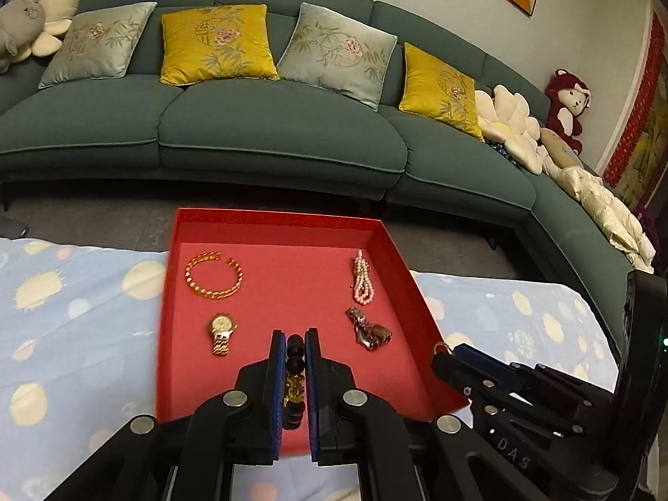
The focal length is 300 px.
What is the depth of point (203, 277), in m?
0.303
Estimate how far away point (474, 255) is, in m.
1.166
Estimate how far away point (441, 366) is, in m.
0.171
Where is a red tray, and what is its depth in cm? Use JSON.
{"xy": [294, 260], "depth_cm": 34.9}
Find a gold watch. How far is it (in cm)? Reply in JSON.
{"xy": [221, 326], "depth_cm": 25.1}
